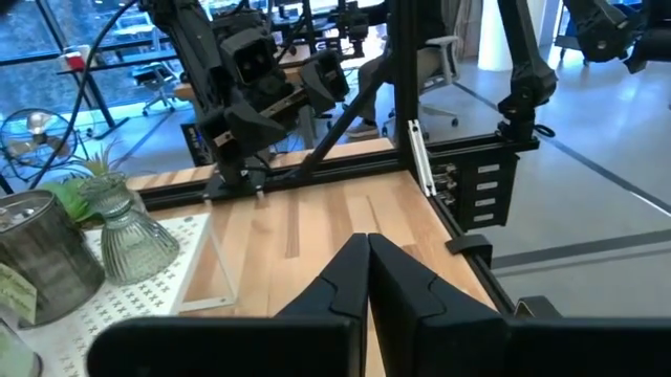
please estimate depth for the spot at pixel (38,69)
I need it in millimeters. Looks like 3540 millimeters.
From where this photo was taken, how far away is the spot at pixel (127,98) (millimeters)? Estimated at 4061 millimeters.
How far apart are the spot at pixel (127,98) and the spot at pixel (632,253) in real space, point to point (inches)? I get 190.6 inches.
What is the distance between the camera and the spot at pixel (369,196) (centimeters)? Approximately 66.3 centimeters.
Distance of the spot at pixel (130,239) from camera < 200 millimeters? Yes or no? no
